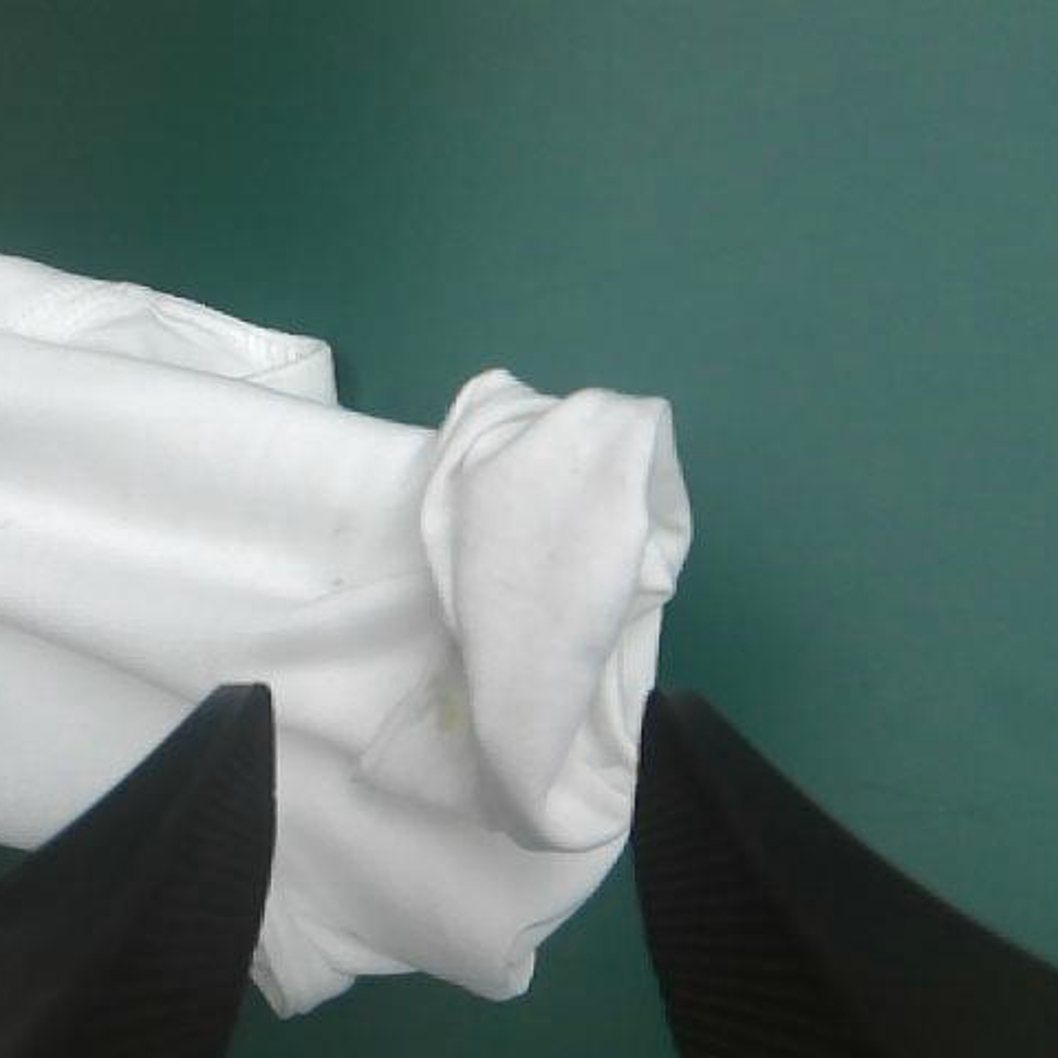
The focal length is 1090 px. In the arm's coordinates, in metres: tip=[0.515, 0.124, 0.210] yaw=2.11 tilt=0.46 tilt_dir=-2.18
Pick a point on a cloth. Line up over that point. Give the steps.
Cloth: at (51, 505)
Where the gripper would land: (515, 697)
Gap right in the picture ~ -0.102 m
Gap up in the picture ~ 0.031 m
Picture right, in the arm's axes = (cos(yaw), sin(yaw)) = (cos(2.11), sin(2.11)) = (-0.513, 0.858)
Picture up, in the arm's axes = (-sin(yaw), cos(yaw)) = (-0.858, -0.513)
Move = gap right * picture right + gap up * picture up = -0.102 * (-0.513, 0.858) + 0.031 * (-0.858, -0.513) = (0.026, -0.103) m
Target = tip + move = (0.515, 0.124) + (0.026, -0.103) = (0.541, 0.021) m
Length of the move = sqrt(0.026**2 + (-0.103)**2) = 0.106 m
Lined up before moving (within 0.02 m)? 0.106 >= 0.02, so no
